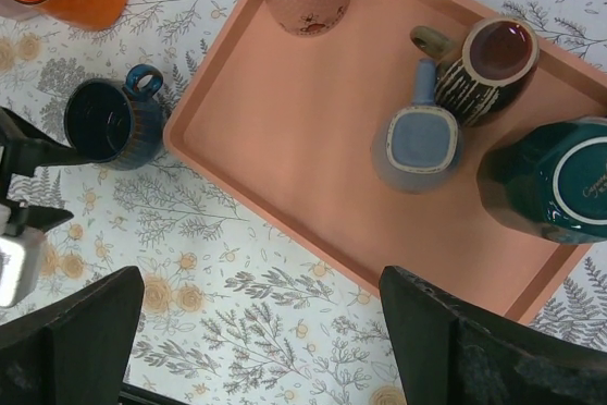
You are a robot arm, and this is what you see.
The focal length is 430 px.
### Tell me: is the tray near (292, 144) closer to or farther from the camera than the dark striped mug near (487, 60)?
farther

### are the fingers sitting to the right of the grey-blue mug near (420, 144)? Return a boolean.
False

### In camera terms, the target is the teal vessel near (554, 180): what left/right, up/down and forward/back move should the dark striped mug near (487, 60) make to get there? (in m) Use signs: + is right and up and forward.
[0.021, -0.076, -0.029]

### right or left: the tray near (292, 144) position relative to gripper in the photo?
right

### As the frame is displayed, does the dark striped mug near (487, 60) sit down or up from the tray near (292, 144)?
up

